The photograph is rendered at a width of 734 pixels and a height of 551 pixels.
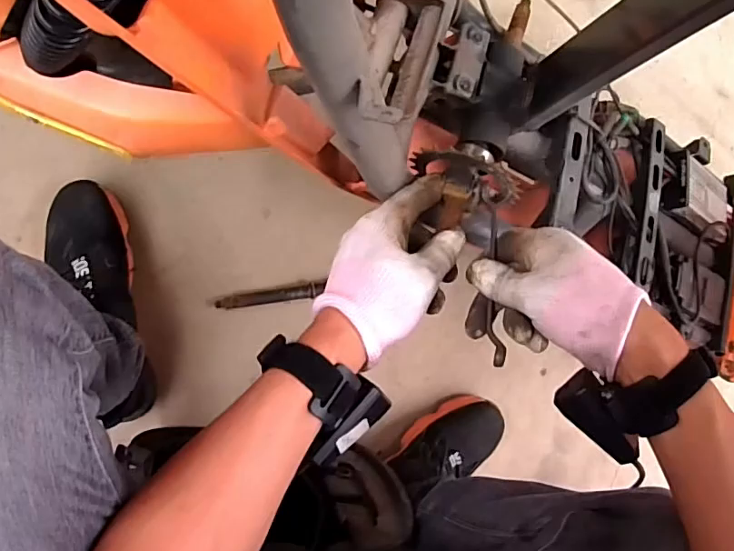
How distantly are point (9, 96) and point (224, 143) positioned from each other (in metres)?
0.171

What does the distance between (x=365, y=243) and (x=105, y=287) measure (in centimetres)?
29.0

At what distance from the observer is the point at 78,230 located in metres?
0.507

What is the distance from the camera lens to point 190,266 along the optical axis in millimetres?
601

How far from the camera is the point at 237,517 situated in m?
0.277

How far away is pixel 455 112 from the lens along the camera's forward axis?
0.430 metres

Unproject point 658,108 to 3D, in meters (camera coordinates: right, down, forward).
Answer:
(0.441, -0.259, 0.748)

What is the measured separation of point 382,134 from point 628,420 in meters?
0.234

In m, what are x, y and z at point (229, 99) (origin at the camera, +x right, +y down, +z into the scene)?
(-0.084, -0.108, 0.324)

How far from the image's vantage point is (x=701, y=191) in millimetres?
522

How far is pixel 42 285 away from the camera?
0.768 feet

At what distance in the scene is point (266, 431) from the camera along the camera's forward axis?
29.7 centimetres

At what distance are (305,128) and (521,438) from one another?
1.760ft

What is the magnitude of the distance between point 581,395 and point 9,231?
0.568 metres

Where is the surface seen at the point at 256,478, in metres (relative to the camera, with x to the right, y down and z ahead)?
(-0.061, 0.111, 0.290)

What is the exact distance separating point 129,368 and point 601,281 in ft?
1.283

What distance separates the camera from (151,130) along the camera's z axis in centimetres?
33.6

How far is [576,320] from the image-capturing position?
0.300 meters
